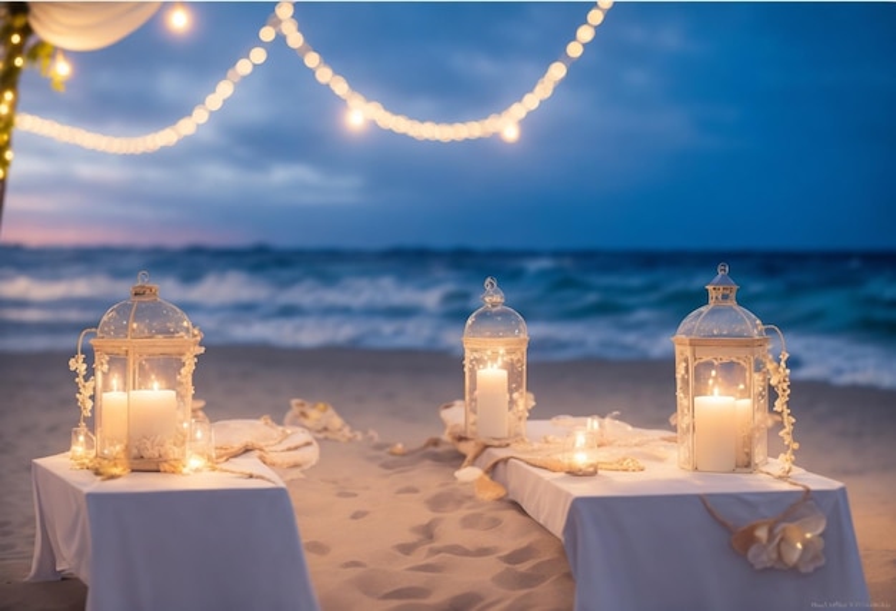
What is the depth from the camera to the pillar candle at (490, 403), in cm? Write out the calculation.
Edge pixels: (492, 367), (492, 439)
Actual size across the view ≈ 30.7 cm
Apparent size = 439 - 367 = 72 px
Focal length ≈ 960 px
Distance = focal length · actual size / apparent size = 960 · 30.7 / 72 = 409.3 cm
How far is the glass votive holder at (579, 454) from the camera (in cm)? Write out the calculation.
Edge pixels: (581, 427), (581, 476)
Actual size across the view ≈ 17.2 cm
Apparent size = 476 - 427 = 49 px
Distance = focal length · actual size / apparent size = 960 · 17.2 / 49 = 337.0 cm
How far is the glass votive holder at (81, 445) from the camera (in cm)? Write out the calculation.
Edge pixels: (85, 423), (81, 468)
Actual size across the view ≈ 15.9 cm
Apparent size = √((85 - 81)² + (468 - 423)²) = 45 px
Distance = focal length · actual size / apparent size = 960 · 15.9 / 45 = 339.2 cm
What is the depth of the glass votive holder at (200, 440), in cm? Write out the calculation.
Edge pixels: (201, 417), (199, 470)
Actual size across the view ≈ 18.4 cm
Apparent size = √((201 - 199)² + (470 - 417)²) = 53 px
Distance = focal length · actual size / apparent size = 960 · 18.4 / 53 = 333.3 cm
